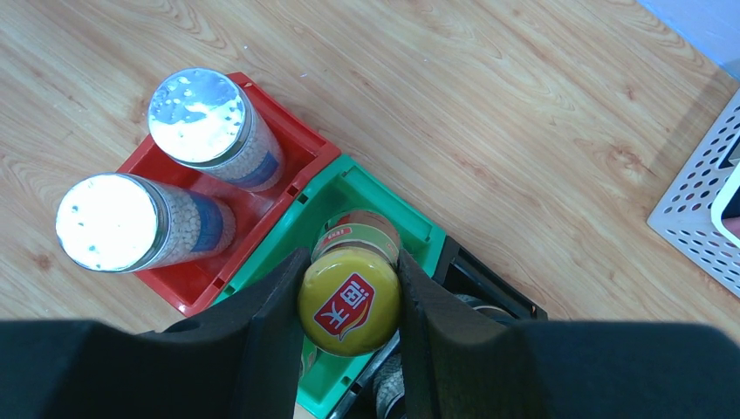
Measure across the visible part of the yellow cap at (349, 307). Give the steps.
Physical span ≈ 3.3 cm
Edges: (349, 247), (349, 355)
Apparent span = 355 - 247 = 108 px
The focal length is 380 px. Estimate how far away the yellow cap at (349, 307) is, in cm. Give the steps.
Depth = focal length · physical span / apparent span = 380 · 3.3 / 108 = 11.6 cm
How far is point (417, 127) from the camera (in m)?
0.38
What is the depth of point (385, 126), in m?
0.38
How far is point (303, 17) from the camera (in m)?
0.38
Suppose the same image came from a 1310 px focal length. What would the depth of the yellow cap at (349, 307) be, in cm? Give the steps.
Depth = focal length · physical span / apparent span = 1310 · 3.3 / 108 = 40.0 cm
